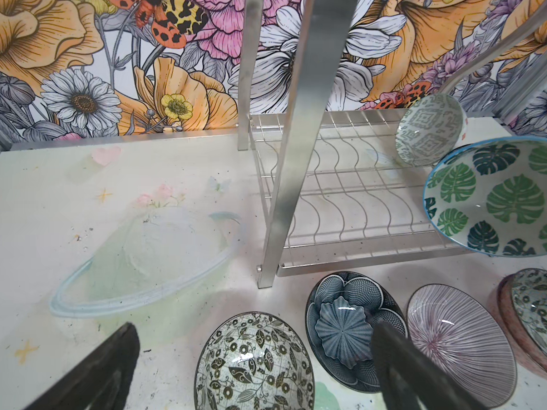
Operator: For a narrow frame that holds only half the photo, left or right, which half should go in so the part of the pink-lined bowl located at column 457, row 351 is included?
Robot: Right
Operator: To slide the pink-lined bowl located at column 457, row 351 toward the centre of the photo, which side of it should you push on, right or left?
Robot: Right
